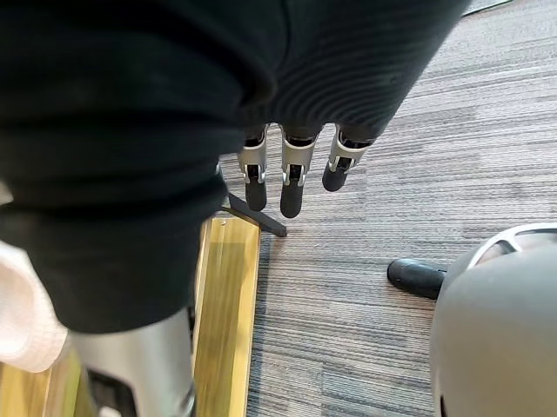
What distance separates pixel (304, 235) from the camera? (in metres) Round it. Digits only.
0.59
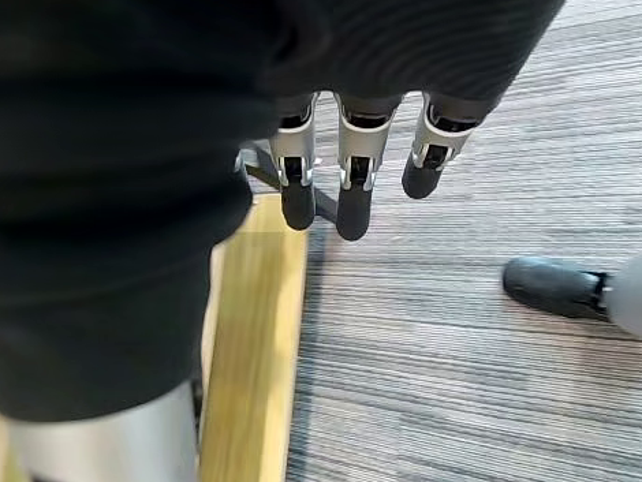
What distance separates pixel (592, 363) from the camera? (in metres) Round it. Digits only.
0.47
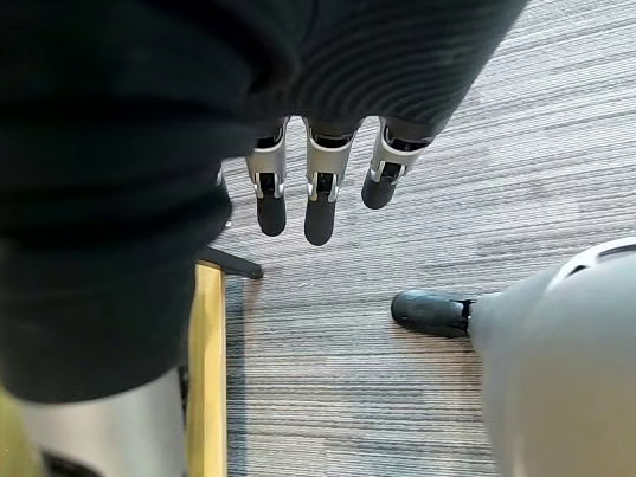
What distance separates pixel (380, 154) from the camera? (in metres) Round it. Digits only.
0.14
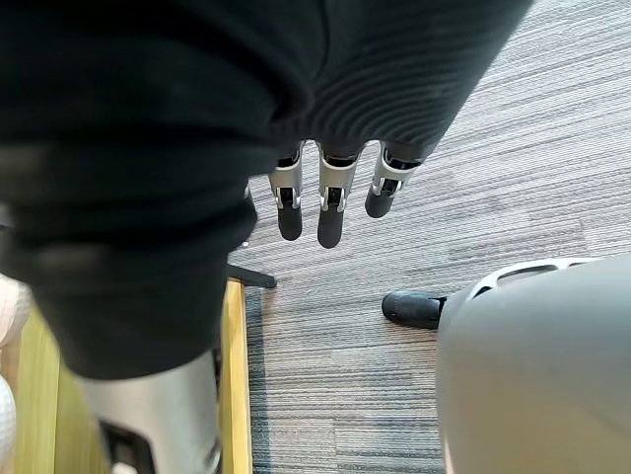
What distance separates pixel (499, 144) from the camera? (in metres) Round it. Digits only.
0.52
